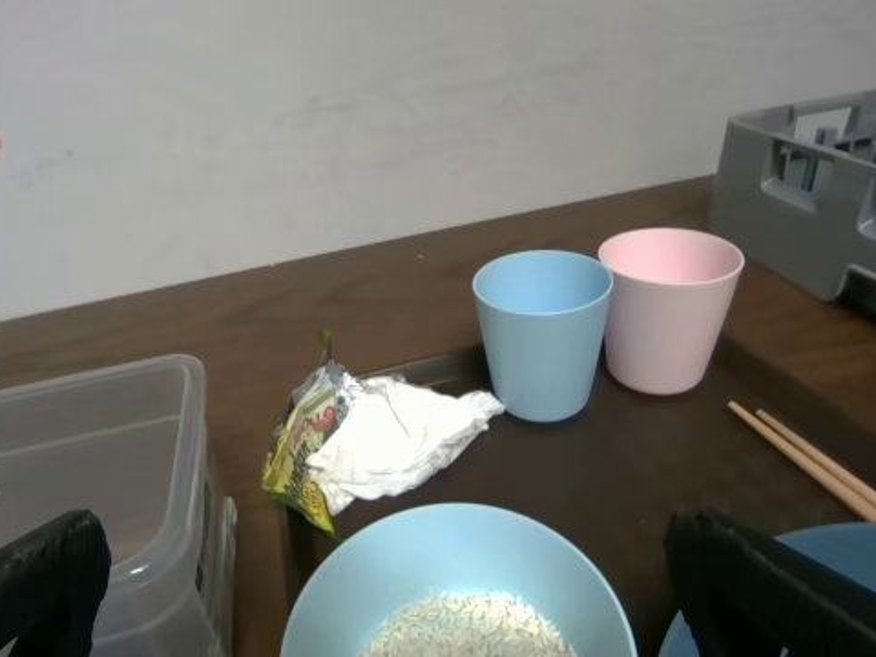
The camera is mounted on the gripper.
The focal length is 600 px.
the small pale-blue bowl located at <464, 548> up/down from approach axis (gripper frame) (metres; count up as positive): -0.119
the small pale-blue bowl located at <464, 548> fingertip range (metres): 0.165
